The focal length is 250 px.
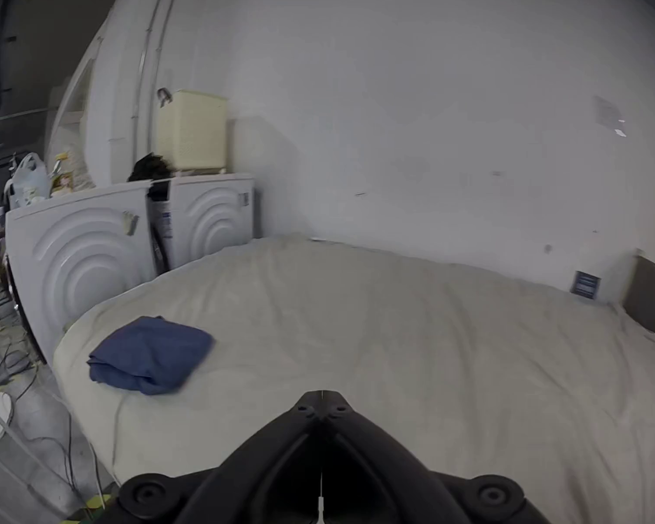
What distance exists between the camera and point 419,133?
1030 mm

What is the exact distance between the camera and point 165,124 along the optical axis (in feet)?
3.384

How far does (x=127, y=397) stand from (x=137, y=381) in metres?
0.042

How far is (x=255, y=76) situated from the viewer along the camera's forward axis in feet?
4.175

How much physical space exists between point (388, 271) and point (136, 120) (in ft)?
6.240

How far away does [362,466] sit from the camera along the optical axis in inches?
2.21

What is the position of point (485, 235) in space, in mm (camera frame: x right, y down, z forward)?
(742, -137, 1018)

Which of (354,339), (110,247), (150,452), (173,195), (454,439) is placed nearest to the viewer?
(150,452)

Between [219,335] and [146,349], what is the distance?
0.161m

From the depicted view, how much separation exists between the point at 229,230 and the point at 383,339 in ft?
3.330

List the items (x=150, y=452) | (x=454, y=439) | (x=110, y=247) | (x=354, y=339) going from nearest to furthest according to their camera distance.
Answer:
(x=150, y=452), (x=454, y=439), (x=354, y=339), (x=110, y=247)

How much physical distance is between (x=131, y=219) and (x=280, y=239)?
2.258ft

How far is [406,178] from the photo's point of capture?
1116 mm

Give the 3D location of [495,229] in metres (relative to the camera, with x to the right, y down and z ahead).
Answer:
(0.785, -0.168, 0.988)

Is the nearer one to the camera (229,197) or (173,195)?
(173,195)

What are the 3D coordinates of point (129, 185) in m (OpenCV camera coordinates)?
(-0.698, -0.293, 0.677)

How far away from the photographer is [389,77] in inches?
39.26

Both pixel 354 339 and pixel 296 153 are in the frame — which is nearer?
pixel 354 339

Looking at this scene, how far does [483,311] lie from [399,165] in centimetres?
79.2

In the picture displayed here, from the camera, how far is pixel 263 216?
152.3 cm

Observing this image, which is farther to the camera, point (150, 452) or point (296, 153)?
point (296, 153)

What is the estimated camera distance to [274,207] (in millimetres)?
1467

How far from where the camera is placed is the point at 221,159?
4.400ft
